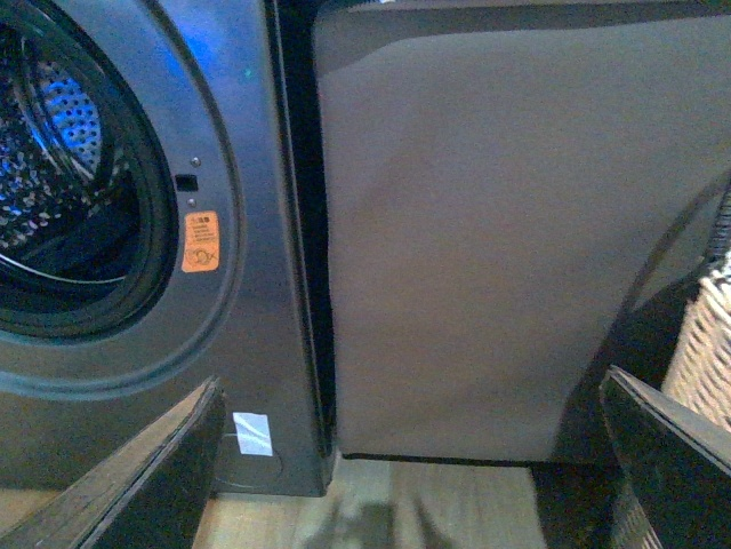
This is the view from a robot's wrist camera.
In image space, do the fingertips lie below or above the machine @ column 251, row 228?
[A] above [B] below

B

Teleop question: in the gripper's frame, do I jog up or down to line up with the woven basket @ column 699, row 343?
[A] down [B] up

A

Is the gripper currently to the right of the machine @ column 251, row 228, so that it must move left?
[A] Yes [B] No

A

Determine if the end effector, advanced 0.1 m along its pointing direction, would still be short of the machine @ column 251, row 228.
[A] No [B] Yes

B

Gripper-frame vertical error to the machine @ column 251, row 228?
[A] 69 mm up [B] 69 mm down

B

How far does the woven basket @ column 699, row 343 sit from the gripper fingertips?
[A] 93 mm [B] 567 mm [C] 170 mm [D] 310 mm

D

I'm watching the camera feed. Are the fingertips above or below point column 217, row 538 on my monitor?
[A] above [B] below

A

